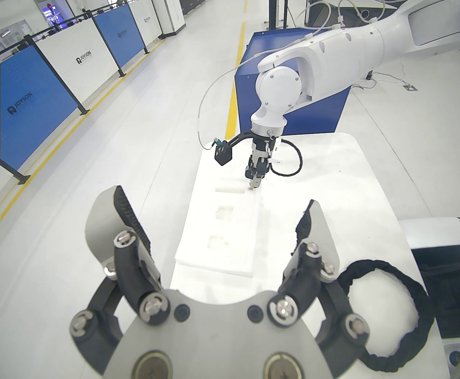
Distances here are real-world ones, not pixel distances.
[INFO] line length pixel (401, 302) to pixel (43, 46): 4.13 metres.
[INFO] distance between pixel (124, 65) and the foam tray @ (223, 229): 5.14 metres.
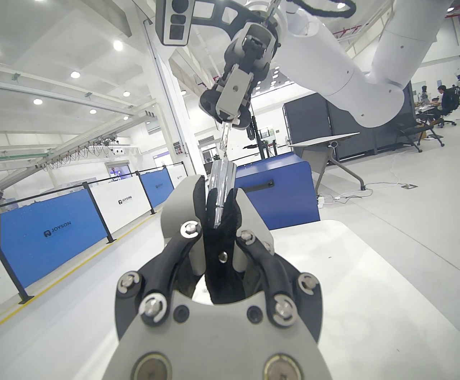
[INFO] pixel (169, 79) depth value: 4.58 metres.
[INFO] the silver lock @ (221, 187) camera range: 0.12 metres.
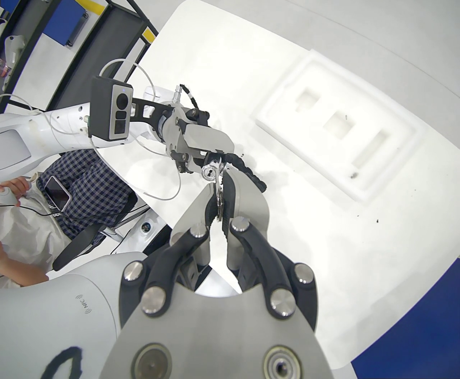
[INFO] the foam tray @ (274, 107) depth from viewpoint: 0.40 metres.
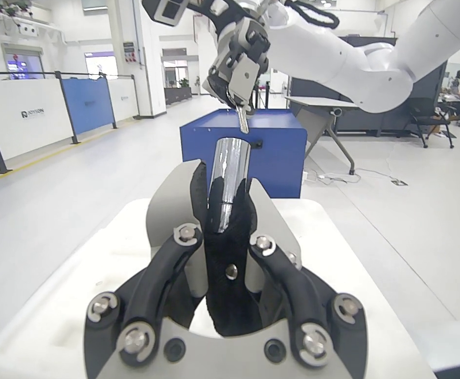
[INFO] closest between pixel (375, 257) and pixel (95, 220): Pixel (375, 257).
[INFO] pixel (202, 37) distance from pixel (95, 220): 6.64 metres.
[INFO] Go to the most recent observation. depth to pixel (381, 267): 1.34 metres.
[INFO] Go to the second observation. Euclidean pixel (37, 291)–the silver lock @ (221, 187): 3.28 metres.
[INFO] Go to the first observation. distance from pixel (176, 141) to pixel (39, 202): 1.55 metres.
